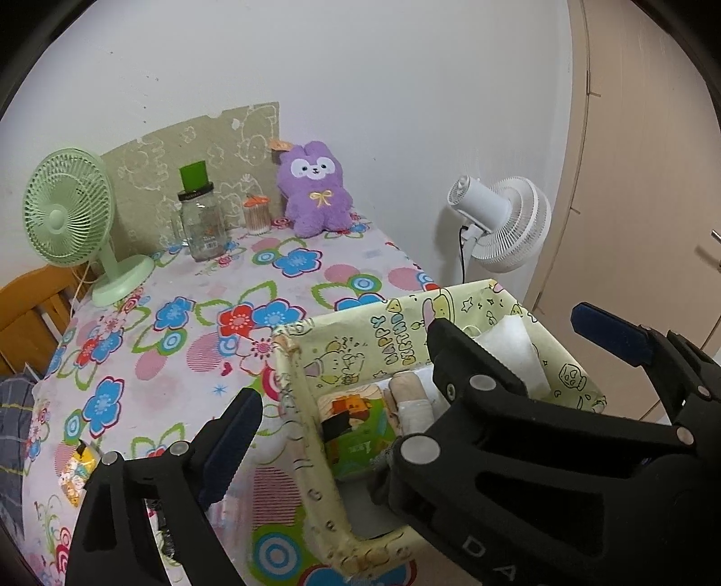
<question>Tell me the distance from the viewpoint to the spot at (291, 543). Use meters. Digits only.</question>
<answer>0.151</answer>
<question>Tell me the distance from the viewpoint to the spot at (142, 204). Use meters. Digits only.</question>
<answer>0.445</answer>
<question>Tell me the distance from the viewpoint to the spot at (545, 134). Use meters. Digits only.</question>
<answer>0.705</answer>
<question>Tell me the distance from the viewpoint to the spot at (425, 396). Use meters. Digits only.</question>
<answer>0.237</answer>
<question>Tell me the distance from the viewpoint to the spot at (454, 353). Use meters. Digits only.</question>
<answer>0.094</answer>
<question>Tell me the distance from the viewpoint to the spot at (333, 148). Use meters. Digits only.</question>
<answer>0.564</answer>
